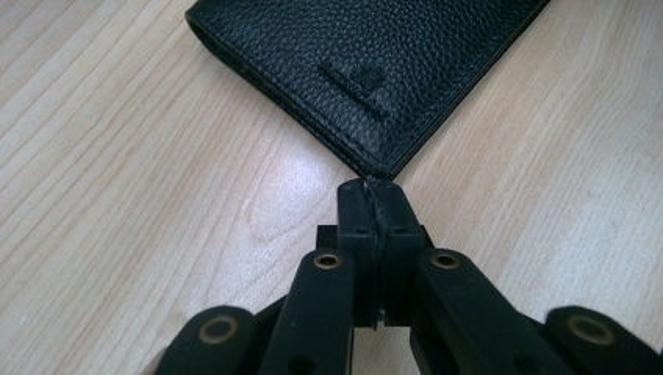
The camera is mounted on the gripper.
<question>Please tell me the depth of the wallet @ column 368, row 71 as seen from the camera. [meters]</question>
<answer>About 0.102 m.</answer>
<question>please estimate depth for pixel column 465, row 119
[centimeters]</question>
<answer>The camera is 12.3 cm from pixel column 465, row 119.</answer>
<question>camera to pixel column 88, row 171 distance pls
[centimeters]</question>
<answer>Roughly 12.0 cm from the viewpoint.</answer>
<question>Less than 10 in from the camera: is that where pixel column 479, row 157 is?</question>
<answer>Yep</answer>
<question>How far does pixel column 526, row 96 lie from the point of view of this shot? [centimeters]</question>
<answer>Pixel column 526, row 96 sits about 12.6 cm away.</answer>
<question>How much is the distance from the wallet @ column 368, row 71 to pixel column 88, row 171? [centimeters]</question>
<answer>roughly 10.4 cm</answer>
